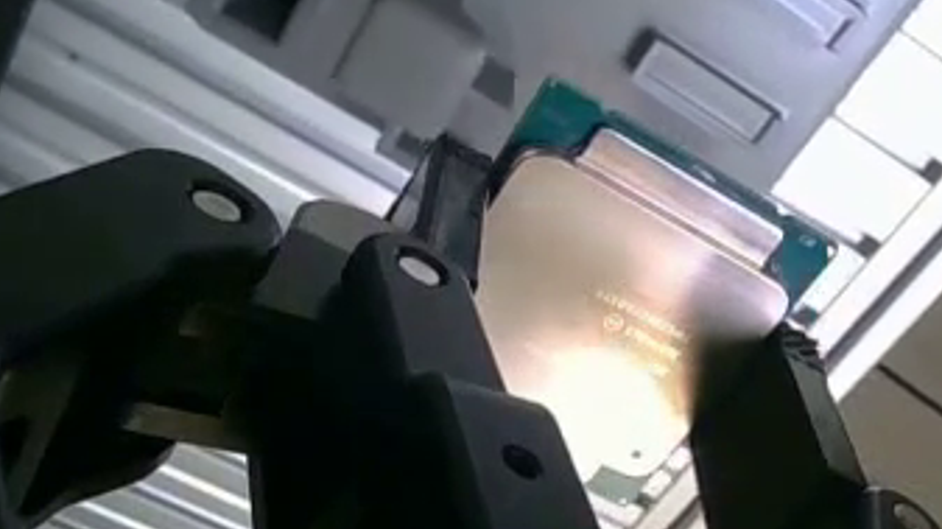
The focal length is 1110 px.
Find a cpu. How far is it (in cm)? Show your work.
Pixel: (610, 272)
Edges: (489, 197), (695, 365)
Apparent size = √((695 − 489)² + (365 − 197)²) = 266 px
True size ≈ 3.4 cm
Depth = focal length × true size / apparent size = 1110 × 3.4 / 266 = 14.2 cm
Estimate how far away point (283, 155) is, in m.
0.425
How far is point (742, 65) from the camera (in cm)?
40.2
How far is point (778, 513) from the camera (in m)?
0.126
